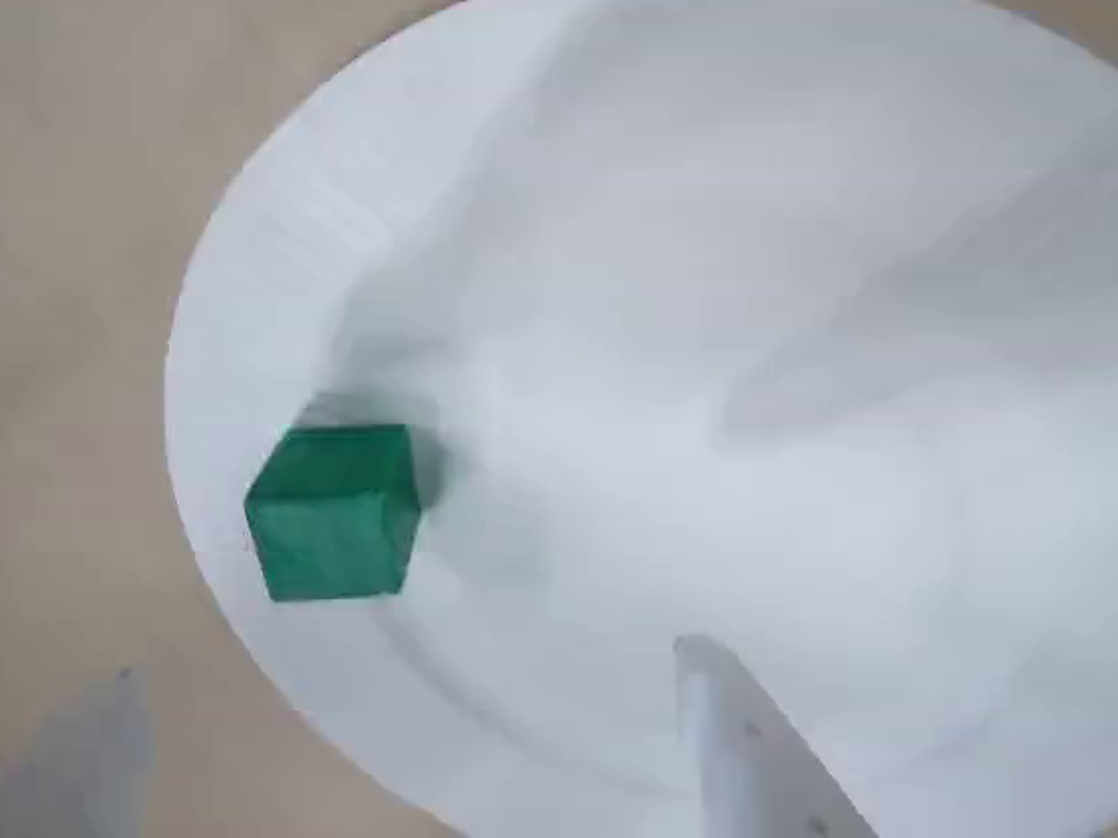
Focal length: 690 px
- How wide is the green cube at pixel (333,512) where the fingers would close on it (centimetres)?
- Just about 2.8 cm.
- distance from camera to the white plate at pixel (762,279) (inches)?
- Roughly 3.5 in from the viewpoint.
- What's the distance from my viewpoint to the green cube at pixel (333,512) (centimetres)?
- Roughly 9.5 cm.
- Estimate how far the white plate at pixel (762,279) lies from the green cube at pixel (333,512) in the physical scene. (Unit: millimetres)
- Roughly 65 mm in a straight line.
